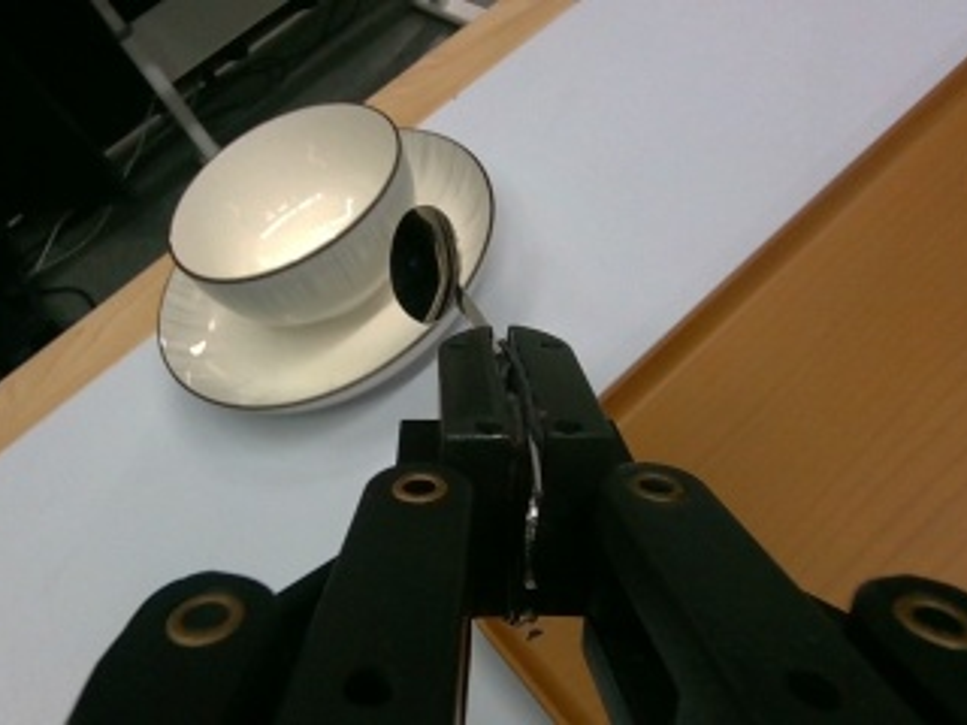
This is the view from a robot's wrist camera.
Width-wise, the white cup comes in at 109 mm.
The distance of the white saucer near (267, 370) from the wooden tray near (859, 391) is about 247 mm.
From the lens, the wooden tray is about 226 mm away.
The white saucer is at a depth of 319 mm.
The white cup appears at a camera distance of 340 mm.
